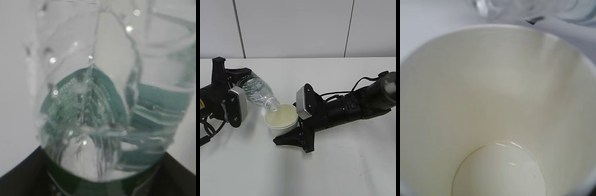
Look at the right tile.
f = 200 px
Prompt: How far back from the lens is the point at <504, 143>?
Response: 155 mm

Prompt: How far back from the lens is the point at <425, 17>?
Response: 293 mm

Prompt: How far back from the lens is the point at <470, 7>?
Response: 319 mm

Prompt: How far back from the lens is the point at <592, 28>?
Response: 284 mm

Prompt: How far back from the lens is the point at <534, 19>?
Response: 300 mm

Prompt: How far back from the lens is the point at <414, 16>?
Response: 292 mm

